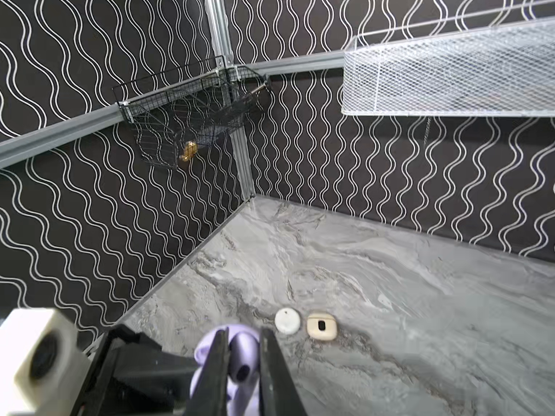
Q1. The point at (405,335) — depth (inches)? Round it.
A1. About 18 inches.

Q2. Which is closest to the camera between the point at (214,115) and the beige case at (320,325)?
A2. The beige case at (320,325).

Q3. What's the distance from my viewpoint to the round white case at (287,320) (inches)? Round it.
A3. About 19 inches.

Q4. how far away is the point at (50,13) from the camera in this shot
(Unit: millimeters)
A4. About 346 millimeters.

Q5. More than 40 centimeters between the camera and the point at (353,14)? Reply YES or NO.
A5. YES.

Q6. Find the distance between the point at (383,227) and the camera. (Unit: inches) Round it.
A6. About 28 inches.

